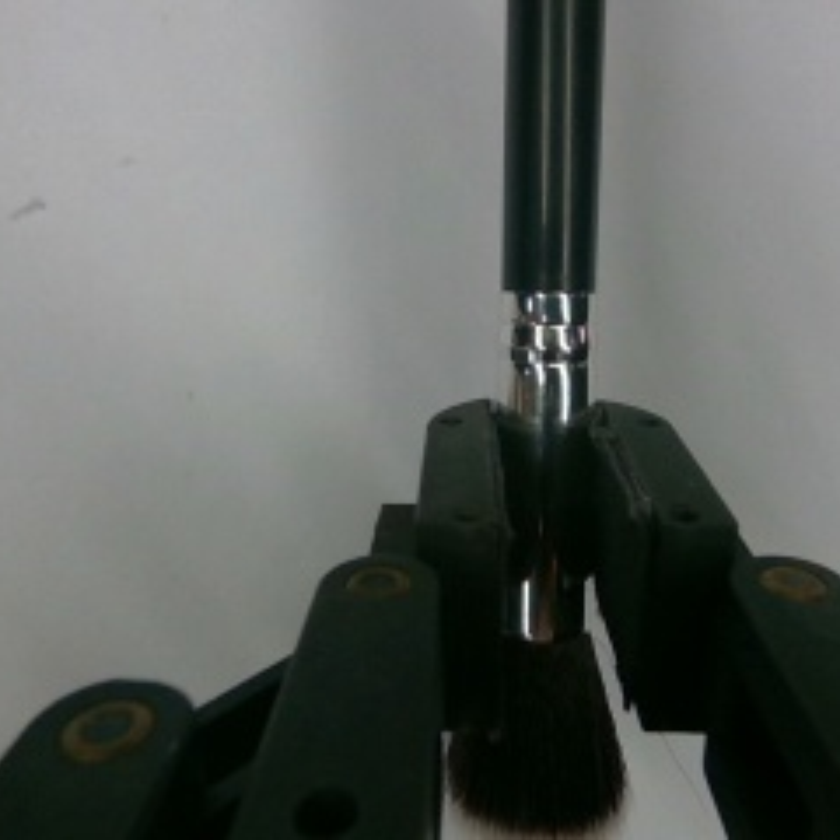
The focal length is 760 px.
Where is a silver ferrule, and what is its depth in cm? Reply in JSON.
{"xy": [547, 348], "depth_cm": 8.6}
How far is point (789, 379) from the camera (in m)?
0.153
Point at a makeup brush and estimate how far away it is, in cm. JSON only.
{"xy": [537, 764], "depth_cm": 8.4}
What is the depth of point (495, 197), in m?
0.140
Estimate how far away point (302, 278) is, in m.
0.139
